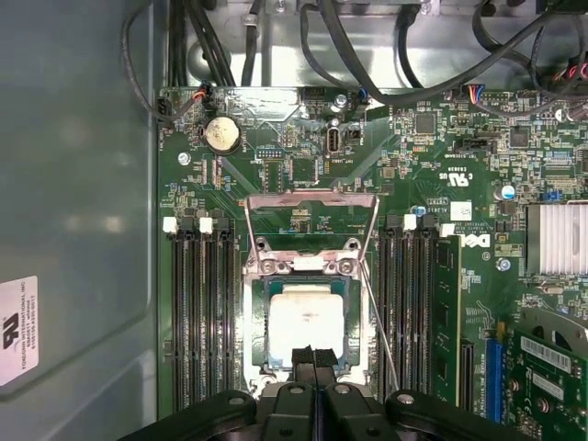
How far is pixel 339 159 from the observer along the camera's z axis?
0.734 ft

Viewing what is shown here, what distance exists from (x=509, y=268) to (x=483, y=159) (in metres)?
0.07

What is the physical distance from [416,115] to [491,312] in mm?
132

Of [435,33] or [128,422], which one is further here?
[435,33]

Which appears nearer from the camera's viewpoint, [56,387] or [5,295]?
[5,295]

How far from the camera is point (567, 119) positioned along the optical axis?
224 millimetres

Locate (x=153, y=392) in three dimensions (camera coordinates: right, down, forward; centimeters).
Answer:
(-8.7, 10.4, 22.4)

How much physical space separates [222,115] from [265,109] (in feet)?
0.09

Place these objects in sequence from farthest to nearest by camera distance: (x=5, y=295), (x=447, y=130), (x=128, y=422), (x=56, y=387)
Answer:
1. (x=447, y=130)
2. (x=128, y=422)
3. (x=56, y=387)
4. (x=5, y=295)

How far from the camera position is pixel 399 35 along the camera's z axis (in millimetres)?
233

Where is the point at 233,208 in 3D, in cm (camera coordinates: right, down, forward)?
(-3.7, -1.0, 22.4)

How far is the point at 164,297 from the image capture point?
0.729 ft

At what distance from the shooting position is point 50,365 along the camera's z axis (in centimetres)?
12.8

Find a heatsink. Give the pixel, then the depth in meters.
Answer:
(558, 239), 0.211 meters

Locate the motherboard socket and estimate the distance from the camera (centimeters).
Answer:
(259, 322), 22.2 centimeters

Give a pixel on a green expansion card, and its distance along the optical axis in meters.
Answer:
(542, 368), 0.179 meters

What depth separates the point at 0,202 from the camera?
0.10 meters

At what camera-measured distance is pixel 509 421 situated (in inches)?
8.17

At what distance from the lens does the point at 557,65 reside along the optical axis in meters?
0.24

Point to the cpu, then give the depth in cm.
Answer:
(305, 322), 21.6 cm

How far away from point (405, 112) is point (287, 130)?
0.243 feet
